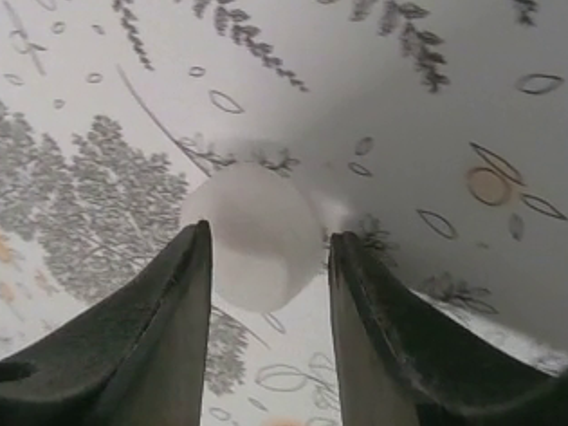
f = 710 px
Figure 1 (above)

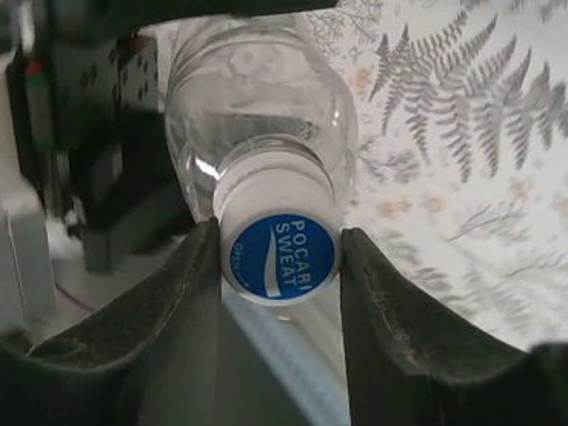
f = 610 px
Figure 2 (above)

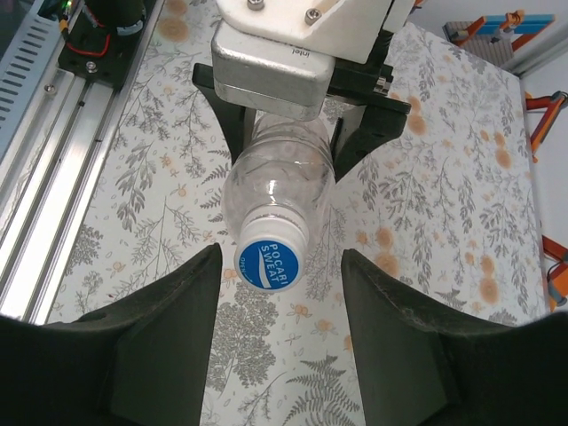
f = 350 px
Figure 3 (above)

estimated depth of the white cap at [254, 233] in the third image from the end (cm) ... 15.6
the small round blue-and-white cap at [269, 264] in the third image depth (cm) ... 14.2
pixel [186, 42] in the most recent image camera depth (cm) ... 47.2
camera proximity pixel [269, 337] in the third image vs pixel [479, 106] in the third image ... pixel [269, 337] in the third image
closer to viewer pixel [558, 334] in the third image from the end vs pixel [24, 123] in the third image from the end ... pixel [558, 334] in the third image from the end
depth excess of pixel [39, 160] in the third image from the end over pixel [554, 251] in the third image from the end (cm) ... 9.3
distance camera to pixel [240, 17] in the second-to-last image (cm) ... 22.4
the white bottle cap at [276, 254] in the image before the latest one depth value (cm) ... 12.0
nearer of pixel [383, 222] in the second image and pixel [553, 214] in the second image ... pixel [553, 214] in the second image
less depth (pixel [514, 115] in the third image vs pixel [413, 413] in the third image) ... pixel [413, 413] in the third image
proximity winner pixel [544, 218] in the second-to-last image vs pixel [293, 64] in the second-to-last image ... pixel [293, 64] in the second-to-last image
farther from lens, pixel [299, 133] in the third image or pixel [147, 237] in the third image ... pixel [147, 237] in the third image
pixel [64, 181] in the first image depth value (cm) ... 21.0
